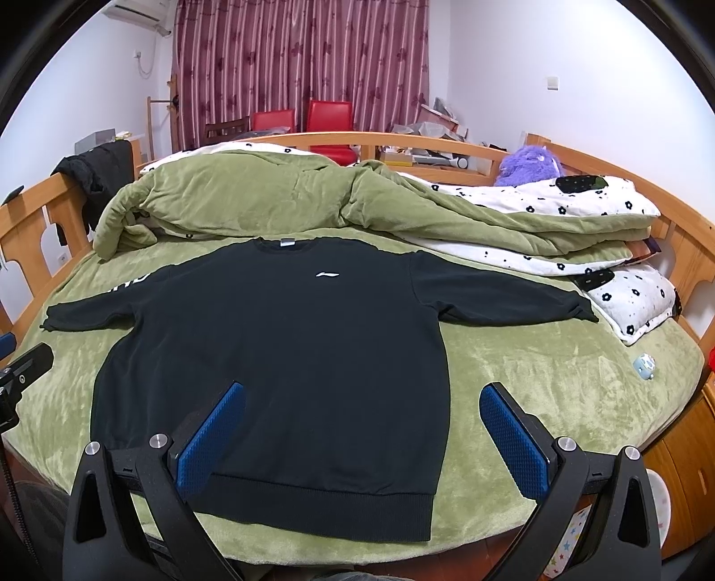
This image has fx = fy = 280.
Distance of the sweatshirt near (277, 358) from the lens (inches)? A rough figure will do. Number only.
15

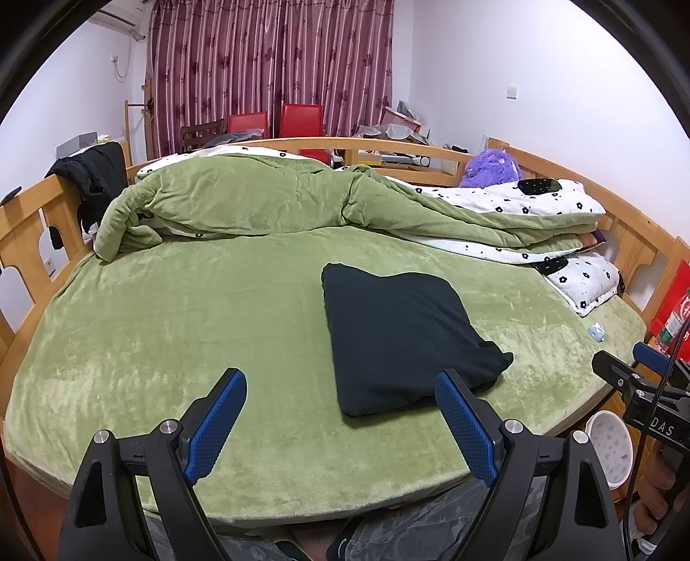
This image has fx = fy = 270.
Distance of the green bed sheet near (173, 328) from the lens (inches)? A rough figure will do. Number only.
18

